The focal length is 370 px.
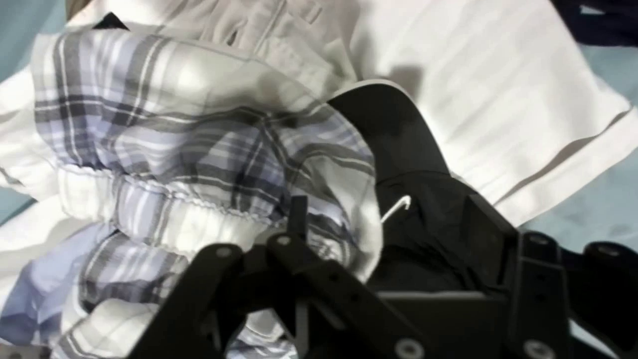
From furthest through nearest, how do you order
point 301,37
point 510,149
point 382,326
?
point 510,149
point 301,37
point 382,326

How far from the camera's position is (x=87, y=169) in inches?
9.46

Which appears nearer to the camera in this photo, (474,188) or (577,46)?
(577,46)

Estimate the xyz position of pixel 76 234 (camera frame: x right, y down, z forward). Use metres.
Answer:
(-0.192, 0.042, 0.288)

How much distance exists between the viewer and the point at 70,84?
22.6 centimetres

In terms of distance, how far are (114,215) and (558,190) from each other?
337 millimetres

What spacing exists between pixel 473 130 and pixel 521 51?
0.216 feet

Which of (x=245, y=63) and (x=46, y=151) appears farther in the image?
(x=46, y=151)

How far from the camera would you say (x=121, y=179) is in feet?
0.78

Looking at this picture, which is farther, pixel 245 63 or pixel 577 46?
pixel 577 46

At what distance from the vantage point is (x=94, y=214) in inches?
9.86

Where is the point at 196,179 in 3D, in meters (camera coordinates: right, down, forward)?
(-0.076, -0.001, 0.223)

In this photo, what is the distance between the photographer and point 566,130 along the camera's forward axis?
280 millimetres

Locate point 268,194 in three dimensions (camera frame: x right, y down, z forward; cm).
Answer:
(-3.4, 0.9, 23.2)

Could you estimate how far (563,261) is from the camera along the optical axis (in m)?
0.11

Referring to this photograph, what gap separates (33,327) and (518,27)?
423mm

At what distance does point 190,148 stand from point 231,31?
0.299 feet

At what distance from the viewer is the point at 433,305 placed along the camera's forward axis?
0.09 metres

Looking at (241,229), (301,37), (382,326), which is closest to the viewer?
(382,326)

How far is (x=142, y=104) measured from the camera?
0.737ft

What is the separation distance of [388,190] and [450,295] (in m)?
0.17

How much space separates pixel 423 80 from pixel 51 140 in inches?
10.37

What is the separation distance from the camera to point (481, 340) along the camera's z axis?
83 millimetres
